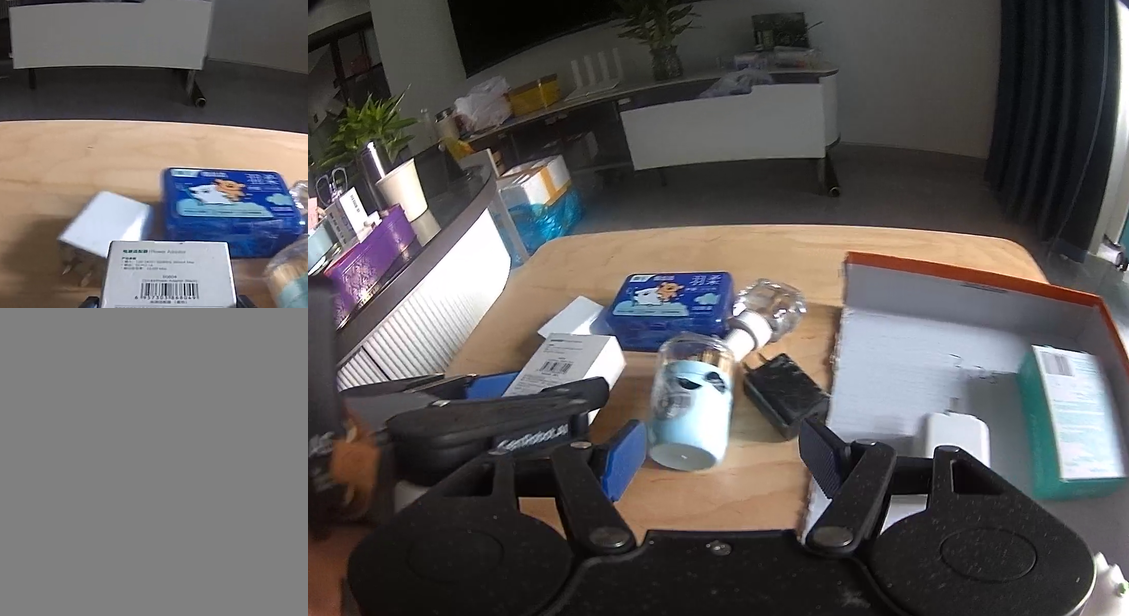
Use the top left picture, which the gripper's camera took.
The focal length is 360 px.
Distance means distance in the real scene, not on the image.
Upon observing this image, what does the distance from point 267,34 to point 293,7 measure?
6.91 inches

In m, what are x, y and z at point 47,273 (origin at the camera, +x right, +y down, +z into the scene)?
(-0.066, 0.071, 0.204)

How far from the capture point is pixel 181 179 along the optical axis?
0.242m

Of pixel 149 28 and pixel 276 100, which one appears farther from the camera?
pixel 276 100

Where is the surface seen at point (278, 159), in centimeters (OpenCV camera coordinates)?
(12.1, 0.2, 33.7)

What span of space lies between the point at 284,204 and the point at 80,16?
94.2 cm

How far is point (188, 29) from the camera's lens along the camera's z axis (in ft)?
3.440

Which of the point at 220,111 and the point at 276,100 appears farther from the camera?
the point at 276,100

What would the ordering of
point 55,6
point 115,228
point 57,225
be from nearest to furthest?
point 115,228 → point 57,225 → point 55,6

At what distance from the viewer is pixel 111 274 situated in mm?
149

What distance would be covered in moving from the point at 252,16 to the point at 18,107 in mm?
1014

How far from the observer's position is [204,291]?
138 millimetres

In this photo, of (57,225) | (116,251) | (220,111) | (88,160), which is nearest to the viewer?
(116,251)

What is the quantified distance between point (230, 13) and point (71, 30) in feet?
2.404

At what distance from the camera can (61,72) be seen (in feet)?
4.853

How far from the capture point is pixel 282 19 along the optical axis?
4.729 ft

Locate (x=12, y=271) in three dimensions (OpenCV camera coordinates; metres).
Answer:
(-0.090, 0.070, 0.203)

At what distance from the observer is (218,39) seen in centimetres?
150.8

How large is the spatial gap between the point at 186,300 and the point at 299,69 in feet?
5.436

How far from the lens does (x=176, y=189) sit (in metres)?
0.232

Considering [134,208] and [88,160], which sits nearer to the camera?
[134,208]

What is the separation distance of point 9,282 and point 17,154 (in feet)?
0.480

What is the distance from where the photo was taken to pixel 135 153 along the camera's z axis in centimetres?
32.2
